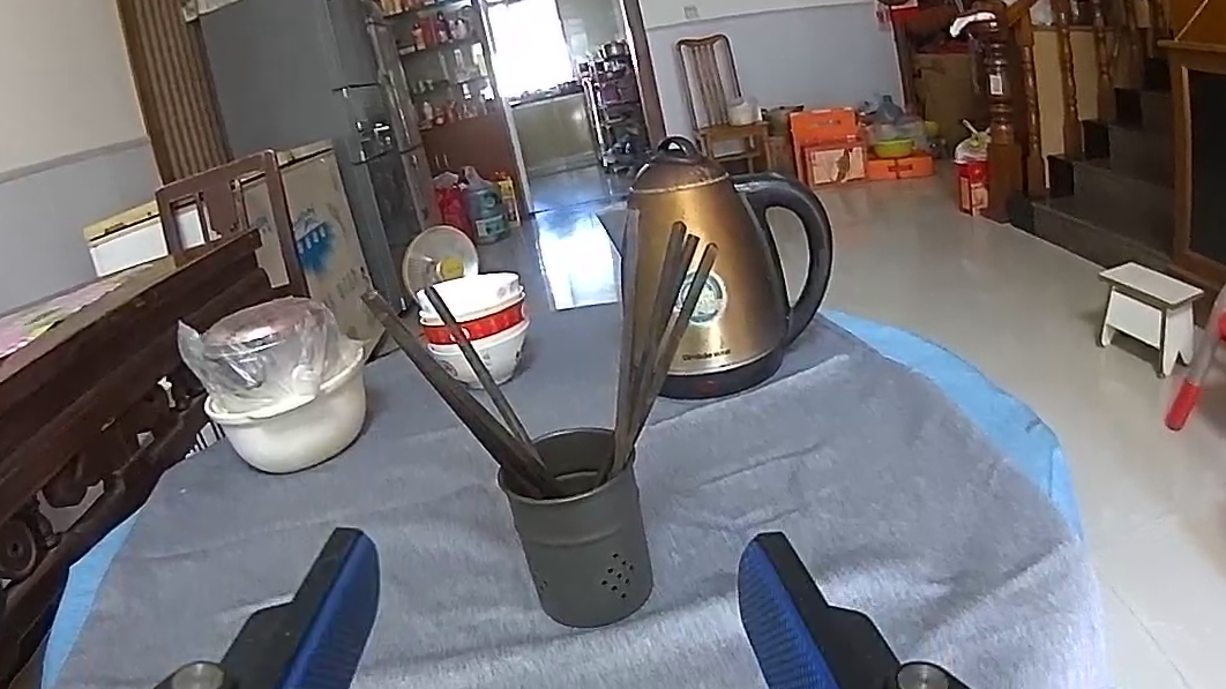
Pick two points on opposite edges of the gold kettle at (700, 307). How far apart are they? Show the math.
True span ≈ 22.2 cm
Edges: (667, 394), (753, 175)
Apparent span = √((753 − 667)² + (394 − 175)²) = 235 px
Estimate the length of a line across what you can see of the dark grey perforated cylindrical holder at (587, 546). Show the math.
True span ≈ 12.3 cm
Edges: (553, 434), (616, 621)
Apparent span = √((616 − 553)² + (621 − 434)²) = 197 px
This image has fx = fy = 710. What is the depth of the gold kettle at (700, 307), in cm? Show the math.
Depth = focal length × true span ÷ apparent span = 710 × 22.2 ÷ 235 = 67.1 cm
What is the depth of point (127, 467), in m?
0.714
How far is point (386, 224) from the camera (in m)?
3.136
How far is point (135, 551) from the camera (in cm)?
58.5
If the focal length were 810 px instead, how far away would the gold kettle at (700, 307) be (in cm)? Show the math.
Depth = focal length × true span ÷ apparent span = 810 × 22.2 ÷ 235 = 76.5 cm
